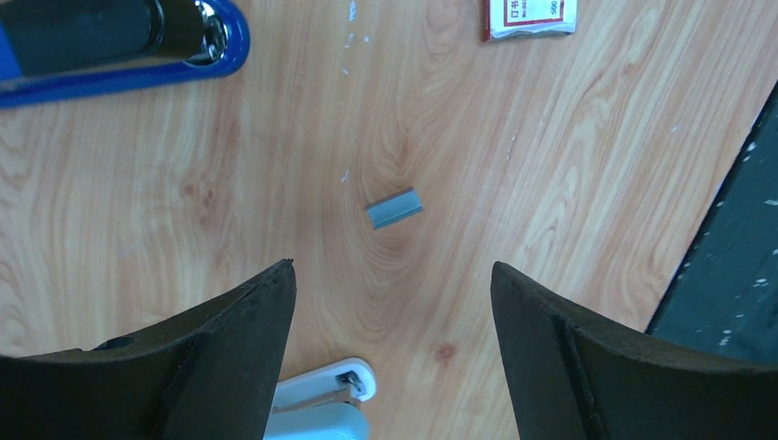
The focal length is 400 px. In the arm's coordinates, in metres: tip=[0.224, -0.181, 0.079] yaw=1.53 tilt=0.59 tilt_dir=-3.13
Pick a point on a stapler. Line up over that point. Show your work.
Stapler: at (84, 48)
Going straight down, the gripper lands at: (397, 217)
Gap right in the image: about -0.109 m
Gap up in the image: about 0.078 m
Image right, in the arm's axes = (cos(yaw), sin(yaw)) = (cos(1.53), sin(1.53)) = (0.041, 0.999)
Image up, in the arm's axes = (-sin(yaw), cos(yaw)) = (-0.999, 0.041)
Move = gap right * image right + gap up * image up = -0.109 * (0.041, 0.999) + 0.078 * (-0.999, 0.041) = (-0.082, -0.106) m
New position = tip + move = (0.224, -0.181) + (-0.082, -0.106) = (0.142, -0.287) m
Length of the move = sqrt((-0.082)^2 + (-0.106)^2) = 0.134 m
Lined up before moving (within 0.02 m)? 0.134 >= 0.02, so no
